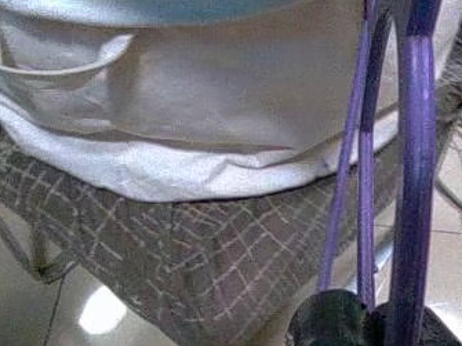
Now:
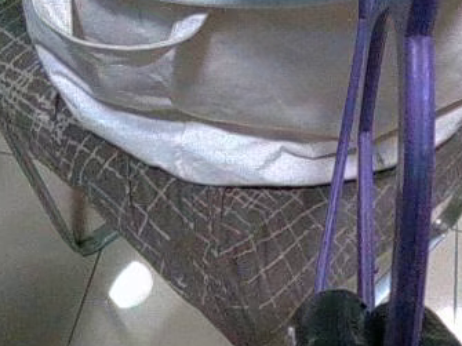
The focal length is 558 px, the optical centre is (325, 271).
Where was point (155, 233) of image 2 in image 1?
[106, 254]
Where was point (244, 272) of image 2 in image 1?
[198, 285]
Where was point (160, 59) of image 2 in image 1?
[92, 82]
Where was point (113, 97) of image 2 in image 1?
[53, 121]
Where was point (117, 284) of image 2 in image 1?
[87, 310]
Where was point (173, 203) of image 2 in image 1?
[122, 223]
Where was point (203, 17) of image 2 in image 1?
[129, 37]
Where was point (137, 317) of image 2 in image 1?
[105, 341]
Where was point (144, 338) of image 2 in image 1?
out of view
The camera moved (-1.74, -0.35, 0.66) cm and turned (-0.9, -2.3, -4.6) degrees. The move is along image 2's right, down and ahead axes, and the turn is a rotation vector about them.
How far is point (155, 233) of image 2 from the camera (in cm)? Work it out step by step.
In image 1: (106, 254)
Lens distortion: small
Without the rotation = (106, 254) rotated by (0.9, 2.3, 4.6) degrees = (134, 229)
Parallax in x = 134 - 155 = -21 px
Pixels from centre = 134 - 325 = -191 px
Depth = (focal length × move right - pixels from centre × move ahead) / parallax = (558 × (-1.74) - (-191) × 0.66) / (-21) = (-970.92 - (-126.06)) / (-21) = -844.86 / (-21) = 40.2 cm
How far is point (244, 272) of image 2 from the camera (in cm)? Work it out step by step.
In image 1: (198, 285)
Lens distortion: small
Without the rotation = (198, 285) rotated by (0.9, 2.3, 4.6) degrees = (221, 267)
Parallax in x = 221 - 244 = -23 px
Pixels from centre = 221 - 325 = -104 px
Depth = (focal length × move right - pixels from centre × move ahead) / parallax = (558 × (-1.74) - (-104) × 0.66) / (-23) = (-970.92 - (-68.64)) / (-23) = -902.28 / (-23) = 39.2 cm
